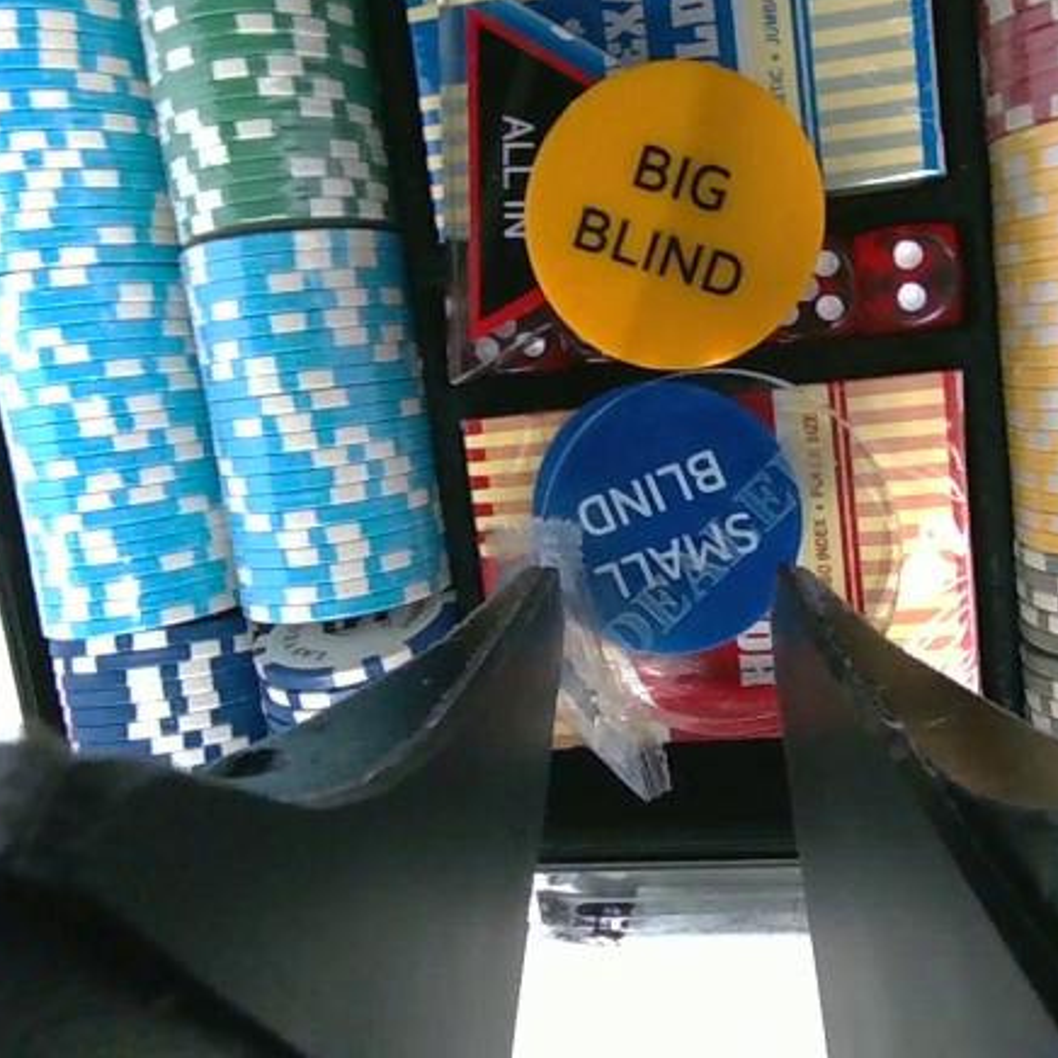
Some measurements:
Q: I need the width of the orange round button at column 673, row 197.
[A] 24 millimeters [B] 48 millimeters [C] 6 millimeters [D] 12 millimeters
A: [B]
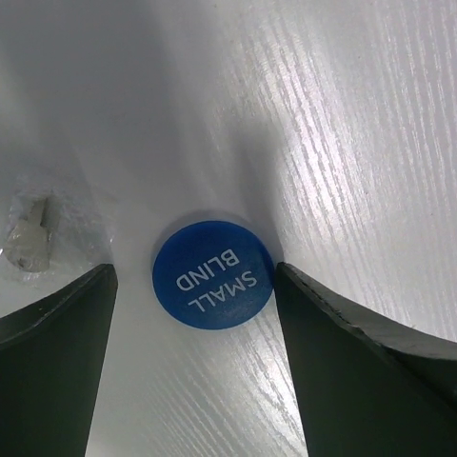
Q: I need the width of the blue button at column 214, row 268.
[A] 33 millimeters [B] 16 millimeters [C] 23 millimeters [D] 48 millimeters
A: [D]
